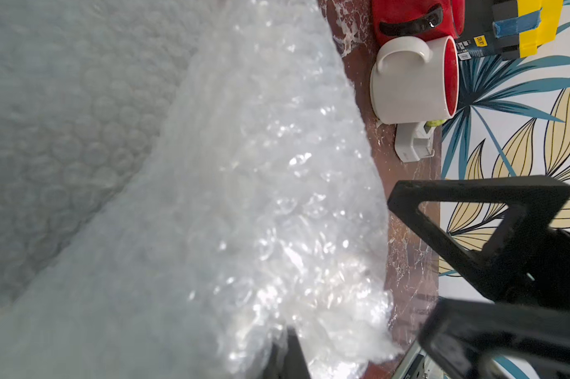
[request] How far into the scene is the white mug near x=416, y=69, counting from the camera? In centimeters, please.
[reply] 30.0
[request] how wide the white mug near x=416, y=69 is? In centimeters, please.
[reply] 11.0
